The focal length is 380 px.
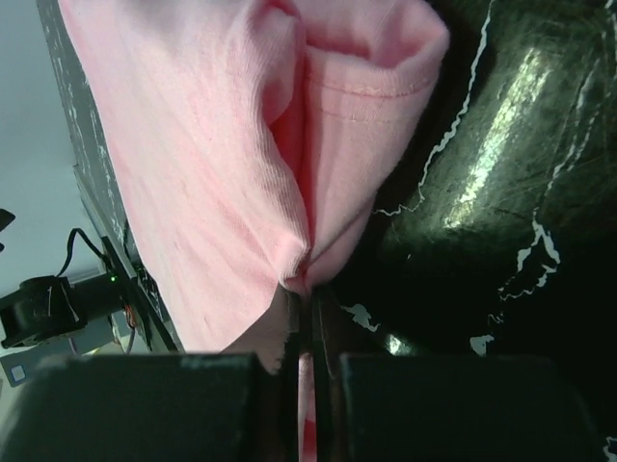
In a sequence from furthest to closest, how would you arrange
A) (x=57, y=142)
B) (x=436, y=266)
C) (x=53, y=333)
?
(x=57, y=142), (x=53, y=333), (x=436, y=266)

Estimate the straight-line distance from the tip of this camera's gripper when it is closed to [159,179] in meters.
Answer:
0.109

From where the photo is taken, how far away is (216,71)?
9.8 cm

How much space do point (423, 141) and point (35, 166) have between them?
0.811m

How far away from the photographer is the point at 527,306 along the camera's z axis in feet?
0.284

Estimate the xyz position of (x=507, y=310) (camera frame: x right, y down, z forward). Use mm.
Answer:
(47, 18, 91)

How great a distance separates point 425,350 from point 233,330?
0.104 meters

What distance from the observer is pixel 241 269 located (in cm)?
16.0

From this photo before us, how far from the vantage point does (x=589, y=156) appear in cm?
6.9

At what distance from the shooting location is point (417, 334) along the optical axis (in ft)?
0.386

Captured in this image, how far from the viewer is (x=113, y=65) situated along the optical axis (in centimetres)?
19.0

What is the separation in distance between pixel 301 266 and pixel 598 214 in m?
0.075

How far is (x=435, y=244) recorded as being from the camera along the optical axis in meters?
0.102

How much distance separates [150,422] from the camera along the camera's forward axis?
0.031 m

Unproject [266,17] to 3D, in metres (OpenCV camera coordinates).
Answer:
(-0.011, -0.050, 0.087)

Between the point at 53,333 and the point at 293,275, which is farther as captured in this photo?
the point at 53,333

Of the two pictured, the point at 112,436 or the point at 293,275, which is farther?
the point at 293,275

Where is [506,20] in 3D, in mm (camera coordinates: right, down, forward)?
(38, -42, 73)

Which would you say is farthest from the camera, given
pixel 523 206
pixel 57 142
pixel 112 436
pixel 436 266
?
pixel 57 142

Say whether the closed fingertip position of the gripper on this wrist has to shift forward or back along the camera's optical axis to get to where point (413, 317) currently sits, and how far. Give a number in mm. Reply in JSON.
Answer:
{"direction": "back", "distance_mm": 32}

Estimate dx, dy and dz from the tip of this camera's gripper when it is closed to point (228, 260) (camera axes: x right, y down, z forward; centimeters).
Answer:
(-3.5, -0.8, 1.7)

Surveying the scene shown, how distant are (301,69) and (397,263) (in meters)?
0.062

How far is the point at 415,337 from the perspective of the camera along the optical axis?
119 millimetres

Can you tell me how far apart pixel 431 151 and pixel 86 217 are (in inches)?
33.09

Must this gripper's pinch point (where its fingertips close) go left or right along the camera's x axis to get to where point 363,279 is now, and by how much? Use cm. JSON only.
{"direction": "right", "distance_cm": 2.0}

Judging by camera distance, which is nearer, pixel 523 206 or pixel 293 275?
pixel 523 206

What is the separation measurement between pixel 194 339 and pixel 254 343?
191mm
